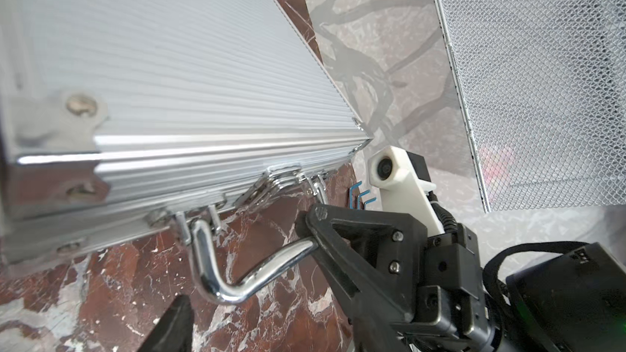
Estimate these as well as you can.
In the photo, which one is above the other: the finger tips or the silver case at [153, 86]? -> the silver case at [153, 86]
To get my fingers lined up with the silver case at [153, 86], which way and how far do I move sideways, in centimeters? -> 4.2cm to the left
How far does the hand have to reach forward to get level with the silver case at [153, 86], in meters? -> 0.019m
